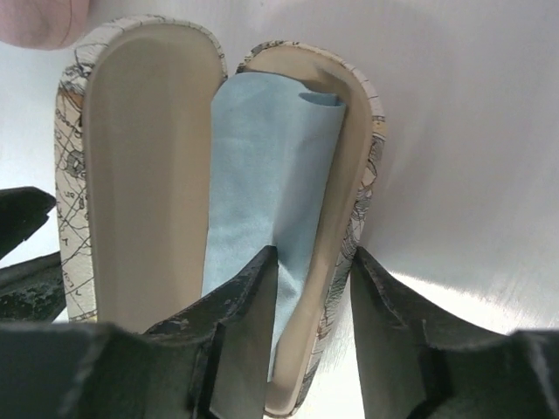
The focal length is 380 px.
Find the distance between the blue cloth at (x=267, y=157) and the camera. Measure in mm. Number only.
123
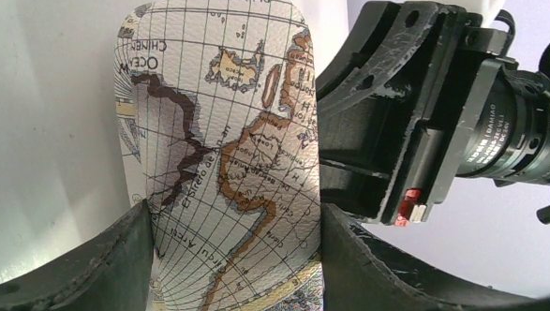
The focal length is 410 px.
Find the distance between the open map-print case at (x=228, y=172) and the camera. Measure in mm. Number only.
126
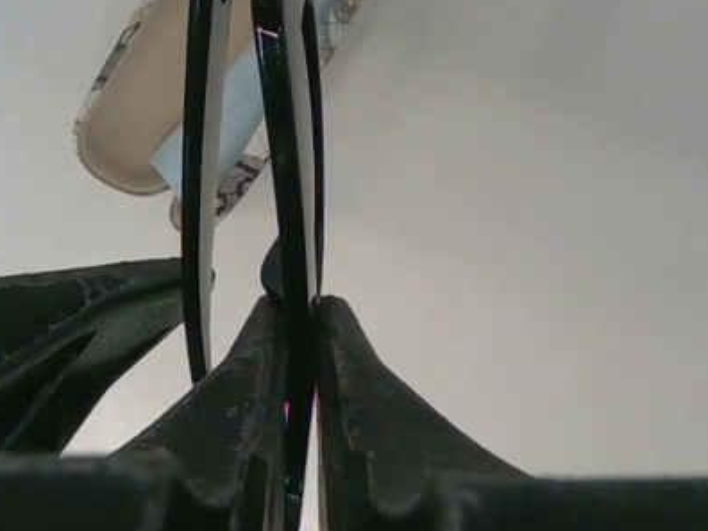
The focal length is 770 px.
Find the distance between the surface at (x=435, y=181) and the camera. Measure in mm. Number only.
364
